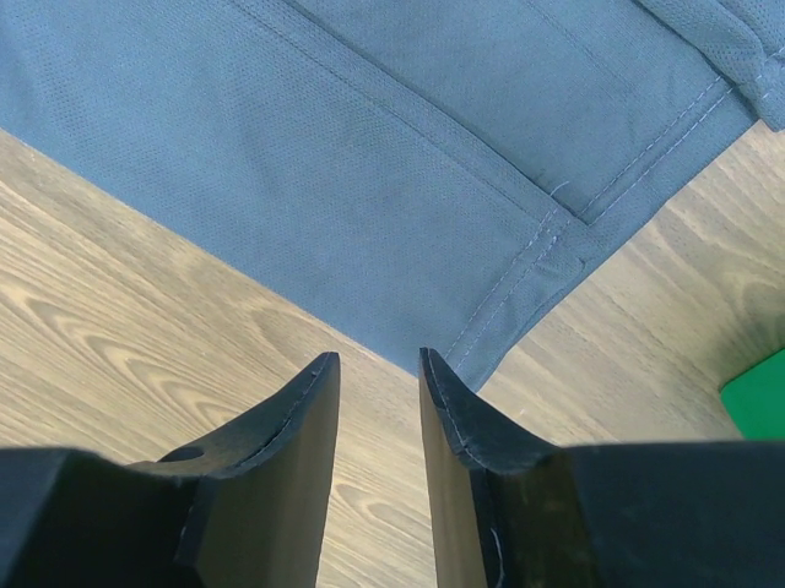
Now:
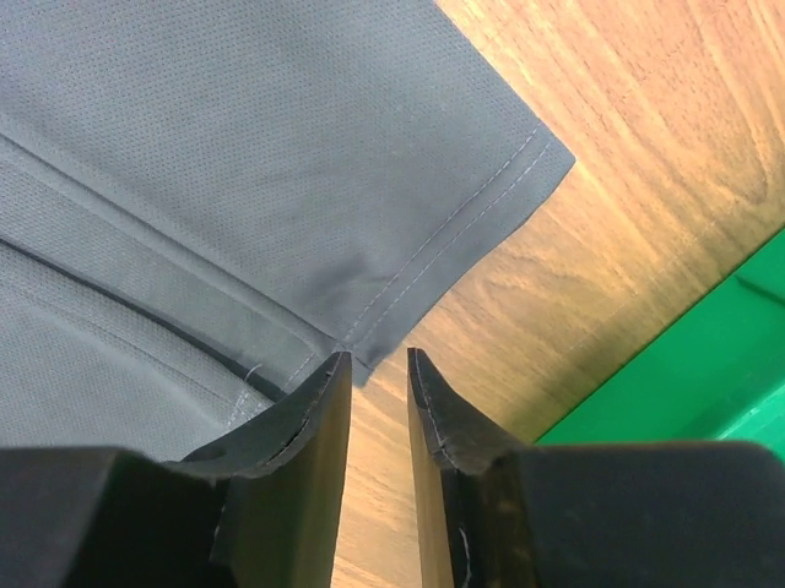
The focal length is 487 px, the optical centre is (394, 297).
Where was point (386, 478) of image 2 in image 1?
[663, 332]
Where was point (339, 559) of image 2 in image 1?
[592, 419]
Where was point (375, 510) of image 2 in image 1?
[643, 368]
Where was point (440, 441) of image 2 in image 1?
on the gripper
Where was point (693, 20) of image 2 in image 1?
out of view
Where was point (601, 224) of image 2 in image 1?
out of view
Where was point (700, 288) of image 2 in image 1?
out of view
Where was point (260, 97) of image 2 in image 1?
out of view
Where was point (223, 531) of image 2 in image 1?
on the gripper
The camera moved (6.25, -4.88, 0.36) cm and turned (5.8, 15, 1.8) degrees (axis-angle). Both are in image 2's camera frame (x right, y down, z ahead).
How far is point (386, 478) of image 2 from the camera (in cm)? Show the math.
Same point in image 1: (663, 332)
Lens distortion: small
With the camera's turn undone = (663, 332) rotated by (-5.8, -15, -1.8) degrees = (518, 370)
Shift in x = 518 - 386 = 132 px
Pixels from centre = 518 - 394 = 124 px
Depth = (focal length · move right - pixels from centre · move ahead) / shift = (487 · 6.25 - 124 · 0.36) / 132 = (3043.75 - 44.64) / 132 = 2999.11 / 132 = 22.7 cm
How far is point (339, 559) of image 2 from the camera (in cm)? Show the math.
Same point in image 1: (592, 419)
Lens distortion: small
With the camera's turn undone = (592, 419) rotated by (-5.8, -15, -1.8) degrees = (463, 459)
Shift in x = 463 - 339 = 124 px
Pixels from centre = 463 - 394 = 69 px
Depth = (focal length · move right - pixels from centre · move ahead) / shift = (487 · 6.25 - 69 · 0.36) / 124 = (3043.75 - 24.84) / 124 = 3018.91 / 124 = 24.3 cm
